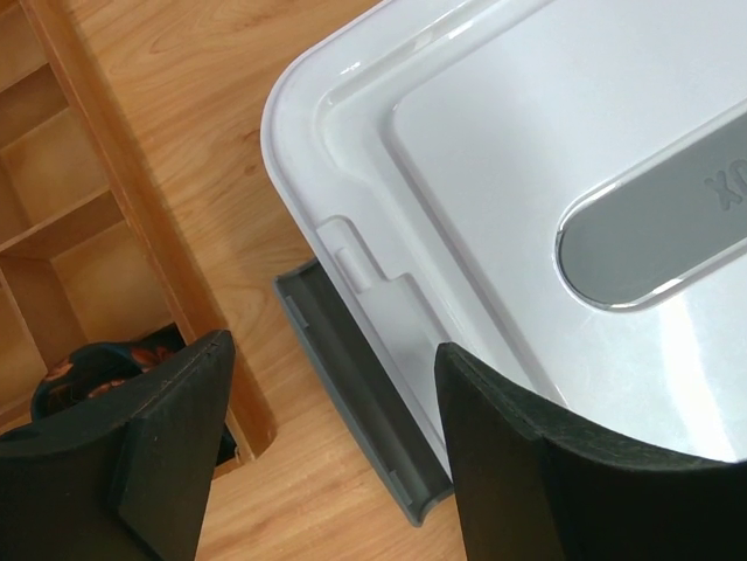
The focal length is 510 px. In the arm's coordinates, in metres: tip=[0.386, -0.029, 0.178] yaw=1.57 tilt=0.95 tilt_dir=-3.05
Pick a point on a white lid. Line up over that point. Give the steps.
White lid: pixel (484, 125)
Where the gripper would land: (342, 345)
Error right in the picture ≈ 0.045 m
Error up in the picture ≈ 0.068 m
Picture right, in the arm's axes = (cos(yaw), sin(yaw)) = (cos(1.57), sin(1.57)) = (0.001, 1.000)
Picture up, in the arm's axes = (-sin(yaw), cos(yaw)) = (-1.000, 0.001)
Move = error right × picture right + error up × picture up = 0.045 × (0.001, 1.000) + 0.068 × (-1.000, 0.001) = (-0.068, 0.045) m
Target = tip + move = (0.386, -0.029) + (-0.068, 0.045) = (0.318, 0.016) m
Length of the move = √((-0.068)² + 0.045²) = 0.082 m
Already lined up (within 0.02 m)? 0.082 ≥ 0.02, so no
